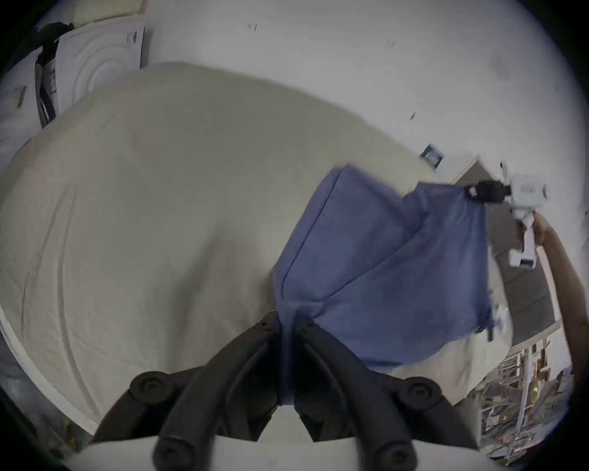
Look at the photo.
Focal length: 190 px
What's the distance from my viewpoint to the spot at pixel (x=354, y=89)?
About 72.9 centimetres from the camera.
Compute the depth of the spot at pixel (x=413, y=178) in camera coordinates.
That's 61.2 centimetres.
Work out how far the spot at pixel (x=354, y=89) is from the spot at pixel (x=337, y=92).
My estimate is 9.4 centimetres.
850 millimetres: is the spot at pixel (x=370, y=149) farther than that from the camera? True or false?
false
